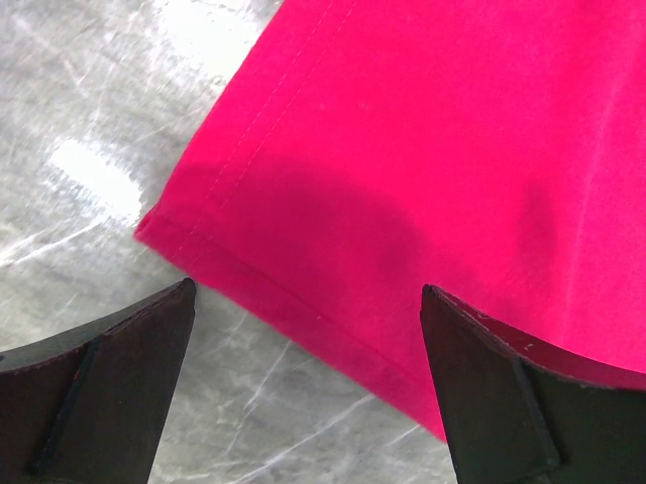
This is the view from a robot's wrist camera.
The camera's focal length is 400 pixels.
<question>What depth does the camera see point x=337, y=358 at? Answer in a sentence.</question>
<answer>The depth of point x=337, y=358 is 6.8 inches.</answer>
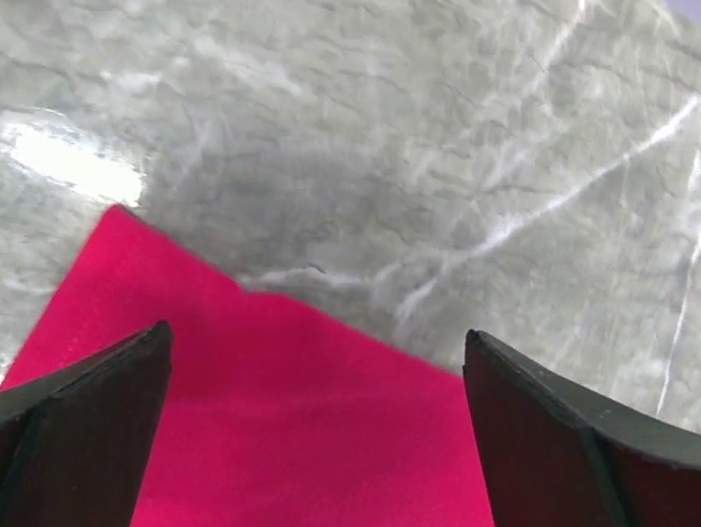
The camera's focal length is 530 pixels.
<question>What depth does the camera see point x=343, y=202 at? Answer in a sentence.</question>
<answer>The depth of point x=343, y=202 is 7.6 inches.</answer>
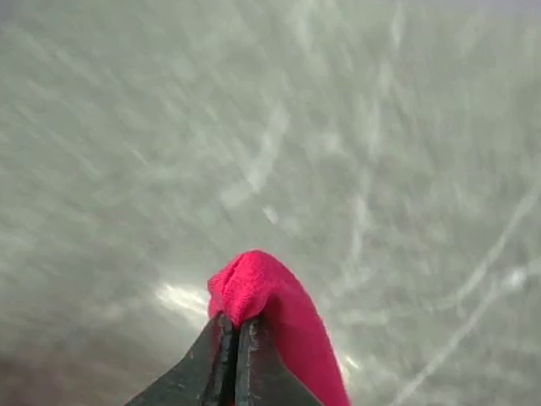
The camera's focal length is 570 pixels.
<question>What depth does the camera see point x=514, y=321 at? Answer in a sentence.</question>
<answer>The depth of point x=514, y=321 is 18.7 inches.</answer>
